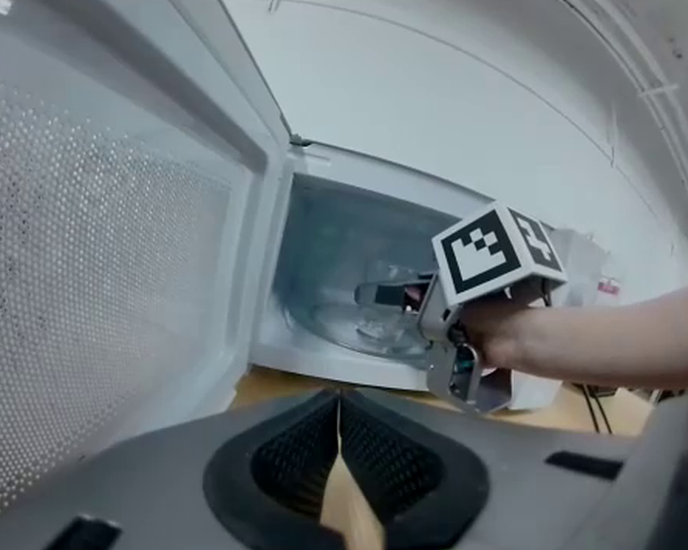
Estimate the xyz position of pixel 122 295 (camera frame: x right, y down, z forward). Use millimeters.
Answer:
(-90, 9, 73)

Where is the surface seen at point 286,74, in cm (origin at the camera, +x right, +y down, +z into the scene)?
(-15.5, -55.8, 51.8)

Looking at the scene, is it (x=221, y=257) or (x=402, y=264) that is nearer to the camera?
(x=221, y=257)

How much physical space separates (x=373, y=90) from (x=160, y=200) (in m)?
0.670

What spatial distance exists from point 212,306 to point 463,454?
6.42 inches

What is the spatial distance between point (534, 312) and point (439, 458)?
0.170 m

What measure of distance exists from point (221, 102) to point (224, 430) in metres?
0.131

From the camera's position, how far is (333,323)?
1.094 ft

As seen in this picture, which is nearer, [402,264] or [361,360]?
[361,360]

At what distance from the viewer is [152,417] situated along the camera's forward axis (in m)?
0.091

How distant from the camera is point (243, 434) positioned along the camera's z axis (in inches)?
2.42

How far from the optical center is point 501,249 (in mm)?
149

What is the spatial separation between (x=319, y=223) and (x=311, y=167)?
0.862ft

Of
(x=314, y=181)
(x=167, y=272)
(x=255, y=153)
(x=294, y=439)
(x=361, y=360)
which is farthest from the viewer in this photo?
(x=361, y=360)

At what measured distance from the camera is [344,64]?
53.2cm

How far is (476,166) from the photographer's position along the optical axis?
0.592 metres

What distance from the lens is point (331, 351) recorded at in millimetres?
258

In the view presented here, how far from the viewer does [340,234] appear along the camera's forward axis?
0.480m

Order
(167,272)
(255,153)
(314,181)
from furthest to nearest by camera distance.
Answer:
1. (314,181)
2. (255,153)
3. (167,272)

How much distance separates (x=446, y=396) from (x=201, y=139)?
0.840 feet

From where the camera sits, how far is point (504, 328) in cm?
17.3

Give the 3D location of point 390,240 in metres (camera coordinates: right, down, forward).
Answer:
(0.099, -0.074, 0.487)

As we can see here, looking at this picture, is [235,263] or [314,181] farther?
[314,181]
